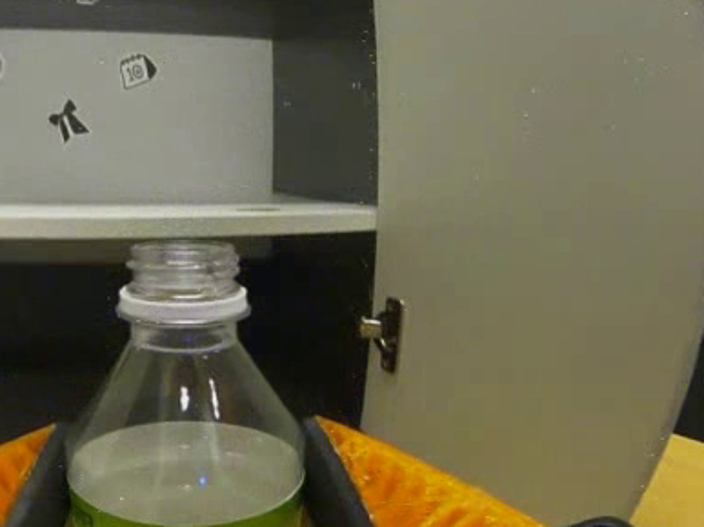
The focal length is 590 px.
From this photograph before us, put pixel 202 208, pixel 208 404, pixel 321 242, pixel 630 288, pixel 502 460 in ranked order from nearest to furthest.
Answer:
1. pixel 208 404
2. pixel 630 288
3. pixel 502 460
4. pixel 202 208
5. pixel 321 242

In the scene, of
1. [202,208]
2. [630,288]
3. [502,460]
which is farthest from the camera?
[202,208]

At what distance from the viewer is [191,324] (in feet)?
0.408

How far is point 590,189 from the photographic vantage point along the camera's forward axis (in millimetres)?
261

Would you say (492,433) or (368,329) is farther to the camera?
(368,329)

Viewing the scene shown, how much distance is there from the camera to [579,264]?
27.2cm

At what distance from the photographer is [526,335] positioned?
305 millimetres

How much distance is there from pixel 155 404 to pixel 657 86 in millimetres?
231

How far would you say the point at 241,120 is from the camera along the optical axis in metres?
0.622

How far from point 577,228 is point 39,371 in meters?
0.504

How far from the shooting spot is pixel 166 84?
57.2 cm

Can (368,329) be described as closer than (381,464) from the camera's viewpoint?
No

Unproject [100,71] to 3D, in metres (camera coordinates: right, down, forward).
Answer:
(-0.253, -0.222, 0.534)

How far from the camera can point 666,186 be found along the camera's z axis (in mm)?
223

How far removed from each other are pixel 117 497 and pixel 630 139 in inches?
9.53

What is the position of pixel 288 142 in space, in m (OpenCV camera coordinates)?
(-0.064, -0.142, 0.597)

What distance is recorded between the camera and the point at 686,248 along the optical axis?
217mm

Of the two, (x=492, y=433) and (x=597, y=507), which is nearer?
(x=597, y=507)

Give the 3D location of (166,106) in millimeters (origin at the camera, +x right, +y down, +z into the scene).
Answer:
(-193, -188, 577)

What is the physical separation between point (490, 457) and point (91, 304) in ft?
1.457

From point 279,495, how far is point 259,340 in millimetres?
529

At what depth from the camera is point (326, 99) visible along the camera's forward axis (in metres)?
0.505

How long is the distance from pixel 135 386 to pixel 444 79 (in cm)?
29.0
